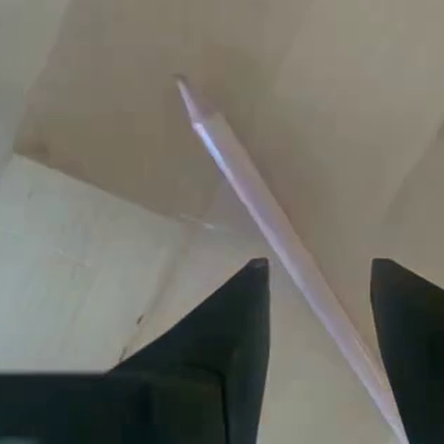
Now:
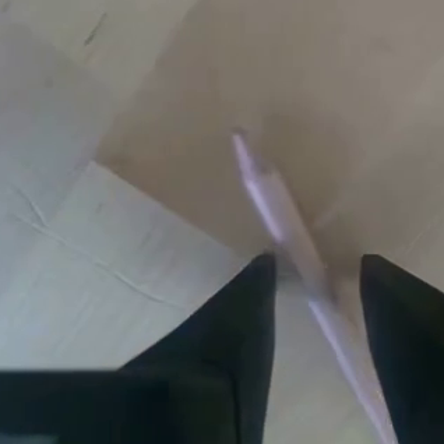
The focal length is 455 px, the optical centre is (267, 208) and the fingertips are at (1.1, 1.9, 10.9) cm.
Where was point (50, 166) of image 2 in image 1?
out of view
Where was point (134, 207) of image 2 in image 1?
[63, 190]
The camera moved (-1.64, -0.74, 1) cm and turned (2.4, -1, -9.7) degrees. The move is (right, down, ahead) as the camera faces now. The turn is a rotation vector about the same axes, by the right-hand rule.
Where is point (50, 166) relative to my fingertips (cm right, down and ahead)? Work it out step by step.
Match in image 1: out of view, so can't triangulate
Depth by eye ≈ 9.0 cm
Right of the camera = (x − centre x) × depth / focal length = (50 − 267) × 9.0 / 455 = -4.3 cm
Down from the camera = (y − centre y) × depth / focal length = (166 − 208) × 9.0 / 455 = -0.8 cm
From the fingertips = (right, down, depth) − fingertips = (-4.3, -0.8, 9.0) − (1.1, 1.9, 10.9) = (-5.4, -2.7, -1.9) cm
Is that point where the fingertips would close? no
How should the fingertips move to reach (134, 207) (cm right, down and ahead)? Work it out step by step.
Match in image 1: (63, 190)
Lens distortion: small
With the camera's turn undone = (63, 190) rotated by (-2.4, 1, 9.7) degrees = (77, 176)
Parallax in x = 77 − 134 = -57 px
Pixels from centre = 77 − 267 = -190 px
Depth = (focal length × move right − pixels from centre × move ahead) / parallax = (455 × (-1.64) − (-190) × 1) / (-57) = (-746.2 − (-190)) / (-57) = -556.2 / (-57) = 9.8 cm
Right of the camera = (x − centre x) × depth / focal length = (134 − 267) × 9.8 / 455 = -2.9 cm
Down from the camera = (y − centre y) × depth / focal length = (207 − 208) × 9.8 / 455 = 0.0 cm
From the fingertips = (right, down, depth) − fingertips = (-2.9, 0.0, 9.8) − (1.1, 1.9, 10.9) = (-4.0, -1.9, -1.1) cm
Is that point where the fingertips would close? no
